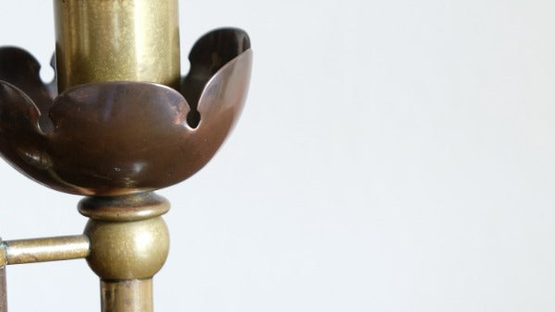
How far from the camera would you say the candle socket is (millimeters)? Just the number.
Answer:
471
